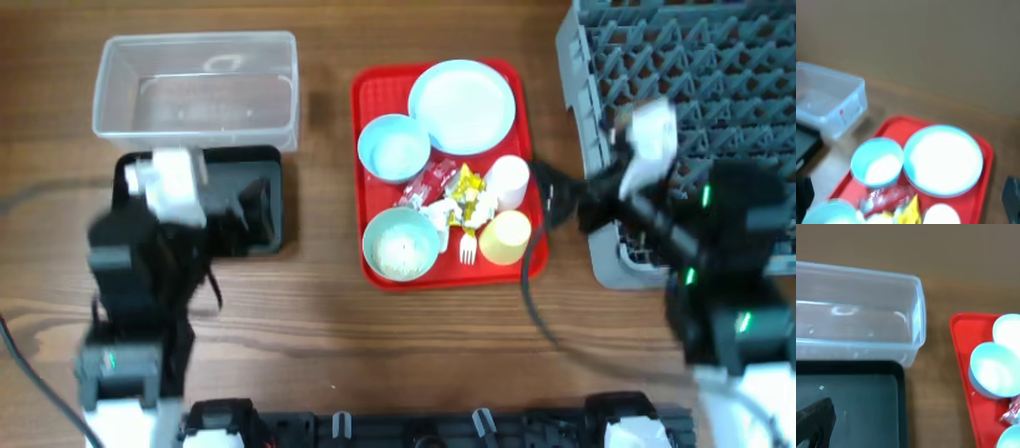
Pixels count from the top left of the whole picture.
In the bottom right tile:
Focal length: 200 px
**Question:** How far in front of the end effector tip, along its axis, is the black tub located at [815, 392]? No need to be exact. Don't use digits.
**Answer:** nineteen centimetres

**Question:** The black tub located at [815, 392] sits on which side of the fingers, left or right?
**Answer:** left

